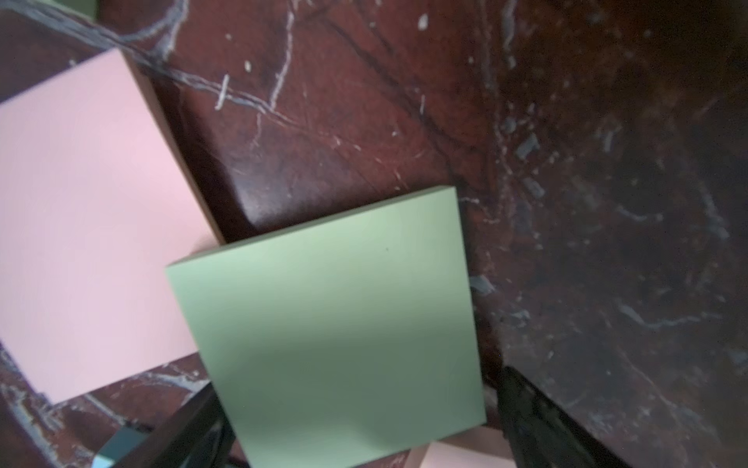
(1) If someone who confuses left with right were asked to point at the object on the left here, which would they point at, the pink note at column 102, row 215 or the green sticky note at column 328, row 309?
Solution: the green sticky note
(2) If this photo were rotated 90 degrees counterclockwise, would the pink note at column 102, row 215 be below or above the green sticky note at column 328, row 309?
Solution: below
